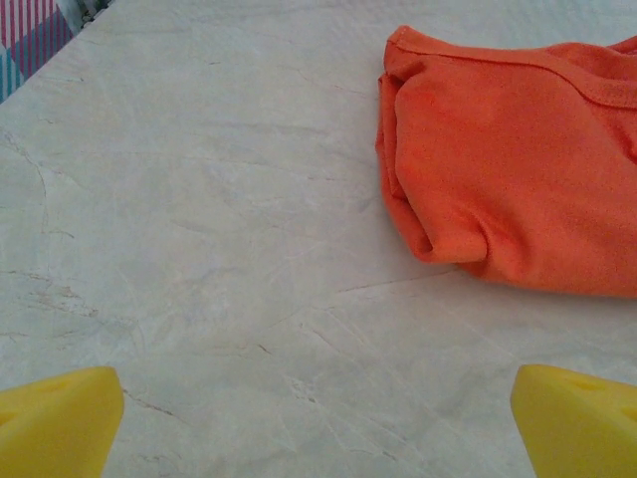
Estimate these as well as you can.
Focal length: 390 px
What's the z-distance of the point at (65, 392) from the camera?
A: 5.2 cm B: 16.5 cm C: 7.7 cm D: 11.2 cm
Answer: C
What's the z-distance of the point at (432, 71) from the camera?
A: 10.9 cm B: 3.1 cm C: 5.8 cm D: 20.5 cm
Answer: D
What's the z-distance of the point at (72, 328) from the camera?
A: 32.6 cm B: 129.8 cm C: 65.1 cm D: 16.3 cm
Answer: D
